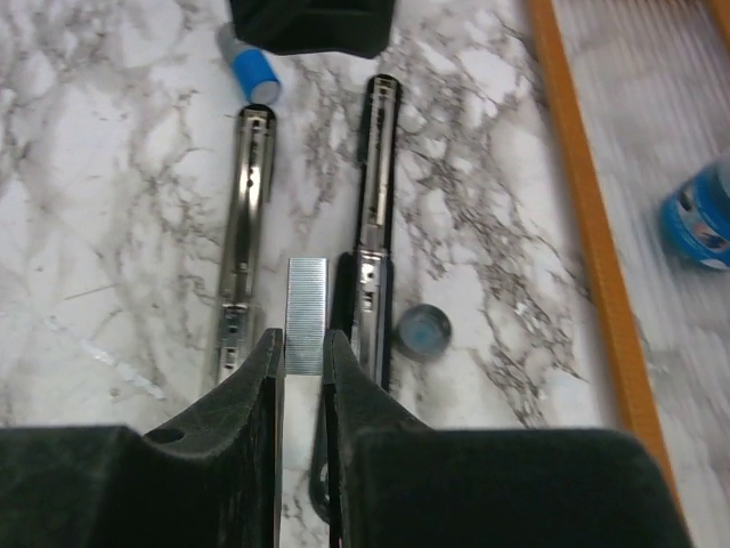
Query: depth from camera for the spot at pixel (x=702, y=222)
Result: 31.6 cm
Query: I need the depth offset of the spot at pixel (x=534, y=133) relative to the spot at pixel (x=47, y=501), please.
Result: 36.0 cm
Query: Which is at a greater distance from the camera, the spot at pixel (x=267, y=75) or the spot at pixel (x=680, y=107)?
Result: the spot at pixel (x=680, y=107)
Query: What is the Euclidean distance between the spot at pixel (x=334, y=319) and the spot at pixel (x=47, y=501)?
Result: 26.4 cm
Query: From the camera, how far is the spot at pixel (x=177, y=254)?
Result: 30.6 cm
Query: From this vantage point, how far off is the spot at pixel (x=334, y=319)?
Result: 29.3 cm
